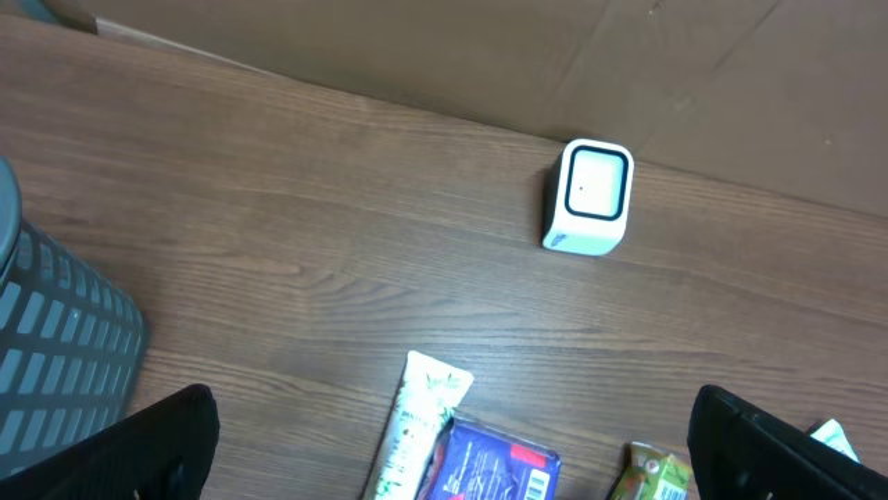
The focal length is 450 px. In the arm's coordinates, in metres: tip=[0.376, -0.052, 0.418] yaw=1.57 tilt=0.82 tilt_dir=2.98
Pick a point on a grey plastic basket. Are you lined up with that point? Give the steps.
Grey plastic basket: at (72, 325)
Going straight down, the gripper lands at: (379, 412)
Offset right in the image ~ -0.234 m
Offset up in the image ~ 0.058 m
Image right, in the arm's axes = (cos(yaw), sin(yaw)) = (cos(1.57), sin(1.57)) = (0.001, 1.000)
Image up, in the arm's axes = (-sin(yaw), cos(yaw)) = (-1.000, 0.001)
Move = offset right * image right + offset up * image up = -0.234 * (0.001, 1.000) + 0.058 * (-1.000, 0.001) = (-0.058, -0.234) m
New position = tip + move = (0.376, -0.052) + (-0.058, -0.234) = (0.318, -0.286) m
Length of the move = sqrt((-0.058)**2 + (-0.234)**2) = 0.241 m
Lined up (within 0.02 m)? 0.241 >= 0.02, so no
